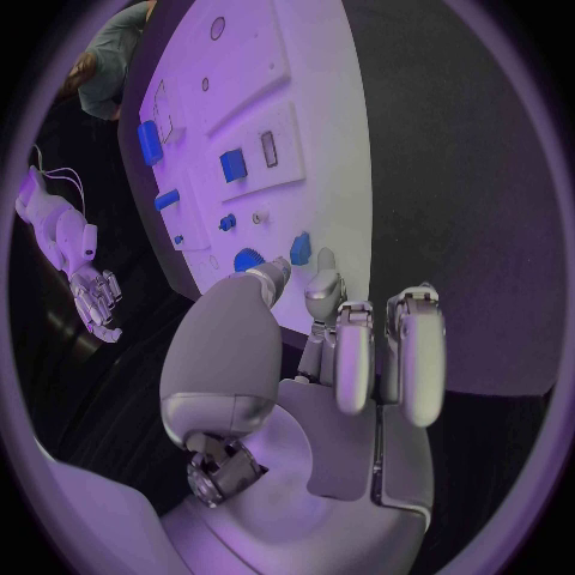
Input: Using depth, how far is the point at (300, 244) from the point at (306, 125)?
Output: Approximately 7.9 centimetres.
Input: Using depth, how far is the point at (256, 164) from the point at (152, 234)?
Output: Approximately 51.6 centimetres.
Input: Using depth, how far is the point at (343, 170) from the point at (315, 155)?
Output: Approximately 2.3 centimetres.
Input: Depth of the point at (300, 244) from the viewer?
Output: Around 13.8 centimetres.
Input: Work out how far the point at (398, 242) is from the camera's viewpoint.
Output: It's 11.4 centimetres away.
